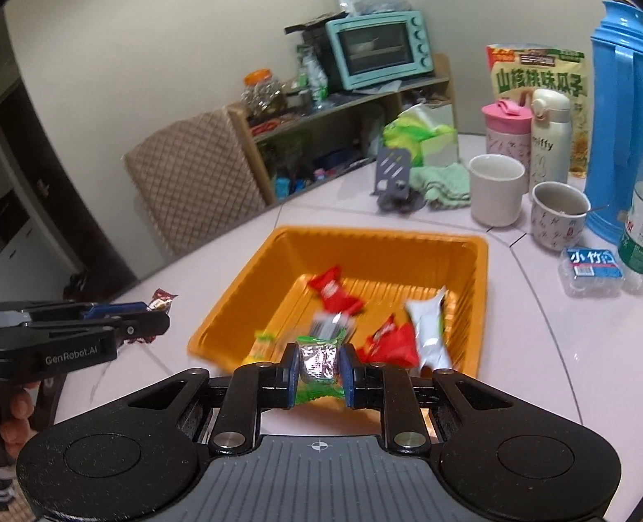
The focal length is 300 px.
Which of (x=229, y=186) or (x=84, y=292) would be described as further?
(x=84, y=292)

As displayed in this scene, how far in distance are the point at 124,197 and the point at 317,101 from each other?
925 millimetres

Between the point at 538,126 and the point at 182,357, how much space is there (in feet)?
1.974

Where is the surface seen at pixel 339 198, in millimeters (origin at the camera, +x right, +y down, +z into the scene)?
(34, -118, 573)

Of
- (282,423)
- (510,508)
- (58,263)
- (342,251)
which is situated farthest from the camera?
(58,263)

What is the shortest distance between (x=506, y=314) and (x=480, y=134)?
0.561 meters

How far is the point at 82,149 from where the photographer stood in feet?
3.131

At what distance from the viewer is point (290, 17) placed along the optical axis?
103.7 centimetres

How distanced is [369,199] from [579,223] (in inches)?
14.05

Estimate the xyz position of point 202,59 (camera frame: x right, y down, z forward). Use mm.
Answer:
(-486, -846, 1006)

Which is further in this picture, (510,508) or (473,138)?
(473,138)

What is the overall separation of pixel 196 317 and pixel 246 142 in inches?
27.63

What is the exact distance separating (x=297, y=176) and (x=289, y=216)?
2.544 ft

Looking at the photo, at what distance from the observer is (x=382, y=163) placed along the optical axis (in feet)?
1.546

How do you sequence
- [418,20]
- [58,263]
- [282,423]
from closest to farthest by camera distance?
[282,423]
[418,20]
[58,263]

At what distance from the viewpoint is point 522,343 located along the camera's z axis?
10.32 inches

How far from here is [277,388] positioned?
8.7cm

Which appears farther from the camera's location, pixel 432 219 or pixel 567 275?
pixel 432 219

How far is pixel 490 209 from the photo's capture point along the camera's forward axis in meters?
0.379

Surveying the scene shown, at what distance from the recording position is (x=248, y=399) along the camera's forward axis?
0.071 metres

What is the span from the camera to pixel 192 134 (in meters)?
0.971

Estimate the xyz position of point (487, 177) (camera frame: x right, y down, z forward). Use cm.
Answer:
(21.5, -11.0, 34.9)

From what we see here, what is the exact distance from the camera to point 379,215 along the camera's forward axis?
0.496 meters
